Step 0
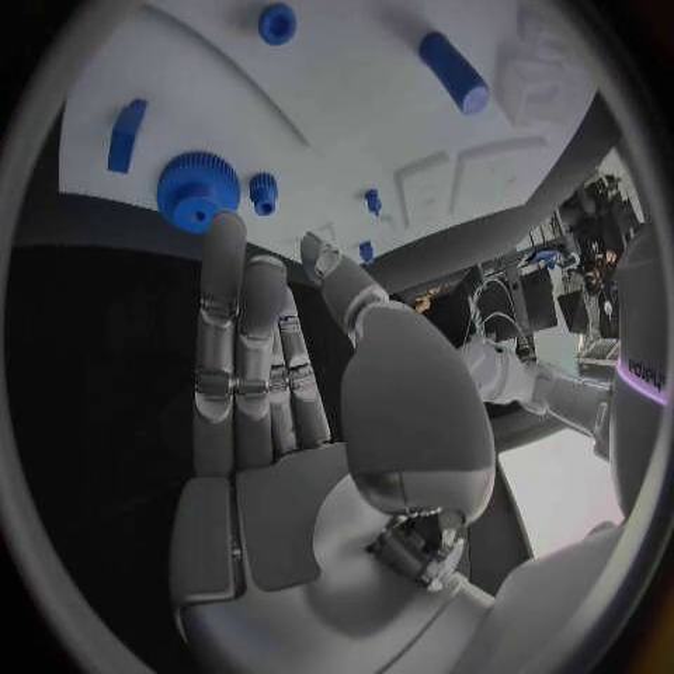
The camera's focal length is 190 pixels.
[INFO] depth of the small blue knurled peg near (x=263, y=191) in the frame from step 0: 11.4 centimetres
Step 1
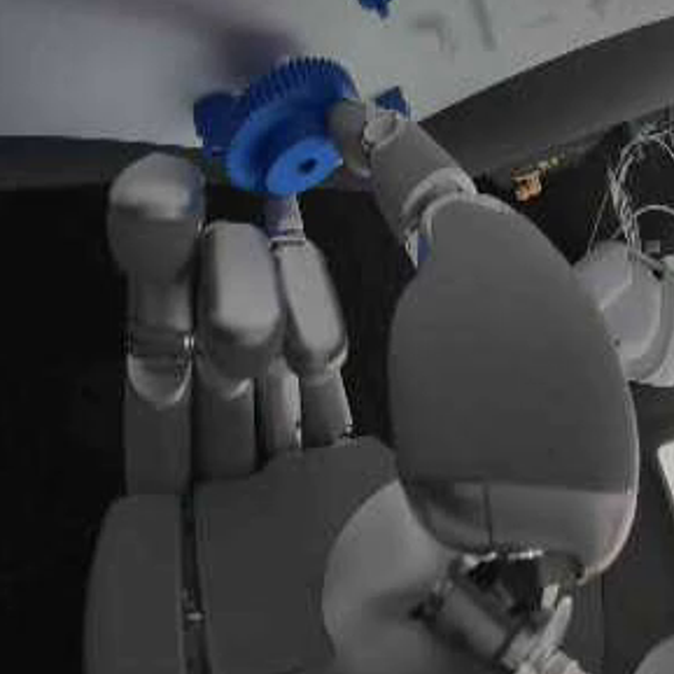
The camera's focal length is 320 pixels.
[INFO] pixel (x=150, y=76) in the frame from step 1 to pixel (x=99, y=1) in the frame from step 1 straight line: 4.1 centimetres
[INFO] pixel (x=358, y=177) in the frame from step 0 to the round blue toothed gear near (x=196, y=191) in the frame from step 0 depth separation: 5.6 centimetres
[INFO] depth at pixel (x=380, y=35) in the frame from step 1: 11.3 centimetres
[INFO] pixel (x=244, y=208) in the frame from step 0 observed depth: 14.5 centimetres
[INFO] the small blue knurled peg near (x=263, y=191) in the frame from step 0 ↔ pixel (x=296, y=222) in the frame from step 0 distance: 7.6 centimetres
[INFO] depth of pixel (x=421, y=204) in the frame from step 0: 18.5 centimetres
